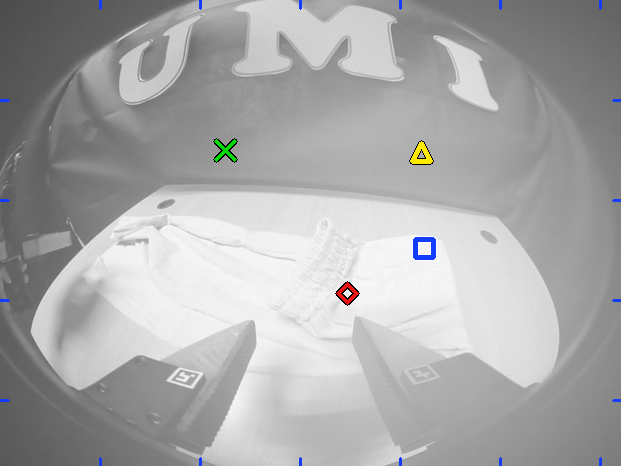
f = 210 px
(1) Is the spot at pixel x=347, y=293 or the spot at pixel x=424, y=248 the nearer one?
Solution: the spot at pixel x=347, y=293
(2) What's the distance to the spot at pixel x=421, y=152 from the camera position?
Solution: around 0.427 metres
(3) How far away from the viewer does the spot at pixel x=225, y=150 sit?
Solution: around 0.503 metres
